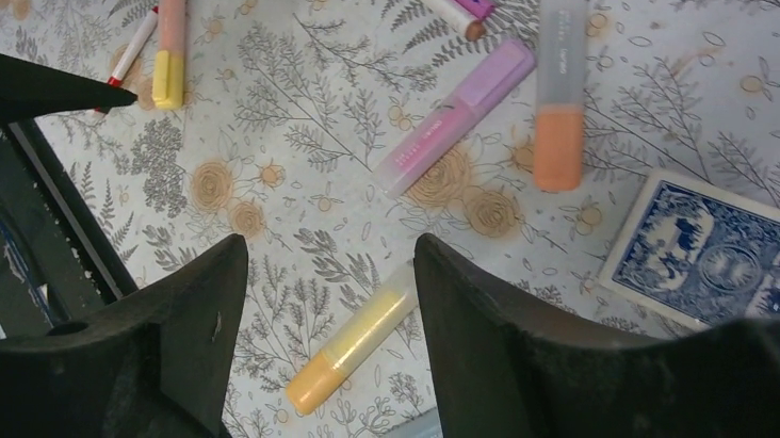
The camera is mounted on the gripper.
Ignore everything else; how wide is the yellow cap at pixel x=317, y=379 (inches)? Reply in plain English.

To grasp the yellow cap at pixel x=317, y=379, the gripper must open about 0.9 inches.

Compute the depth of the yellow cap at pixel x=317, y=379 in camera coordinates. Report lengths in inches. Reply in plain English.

The distance from the camera to the yellow cap at pixel x=317, y=379 comes out to 11.4 inches.

